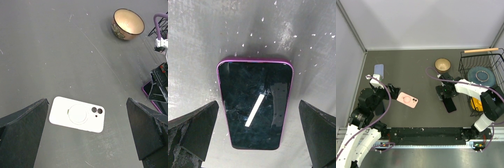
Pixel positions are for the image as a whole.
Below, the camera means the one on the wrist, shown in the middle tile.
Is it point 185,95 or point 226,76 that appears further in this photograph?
point 185,95

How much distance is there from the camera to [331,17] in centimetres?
10.6

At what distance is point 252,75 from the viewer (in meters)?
0.129

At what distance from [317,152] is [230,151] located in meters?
0.159

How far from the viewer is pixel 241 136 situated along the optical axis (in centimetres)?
18.3

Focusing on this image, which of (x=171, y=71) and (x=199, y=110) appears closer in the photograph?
(x=199, y=110)

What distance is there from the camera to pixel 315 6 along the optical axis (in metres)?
0.102

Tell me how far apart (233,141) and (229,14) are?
15.8cm

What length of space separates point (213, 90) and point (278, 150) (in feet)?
0.475

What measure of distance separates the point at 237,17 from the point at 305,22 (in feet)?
0.181

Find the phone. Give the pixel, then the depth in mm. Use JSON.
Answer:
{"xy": [255, 102], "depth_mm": 148}

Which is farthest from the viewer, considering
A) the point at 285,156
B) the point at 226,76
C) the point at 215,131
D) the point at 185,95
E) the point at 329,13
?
the point at 285,156

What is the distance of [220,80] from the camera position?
0.135 meters

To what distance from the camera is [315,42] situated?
0.118m

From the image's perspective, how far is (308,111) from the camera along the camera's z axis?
4.64 inches

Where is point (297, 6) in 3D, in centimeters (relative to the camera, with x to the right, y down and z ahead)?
(3.5, -6.0, 10.3)

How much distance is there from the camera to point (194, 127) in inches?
3.92

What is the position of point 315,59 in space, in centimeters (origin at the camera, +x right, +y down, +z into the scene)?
(6.0, -2.3, 12.6)
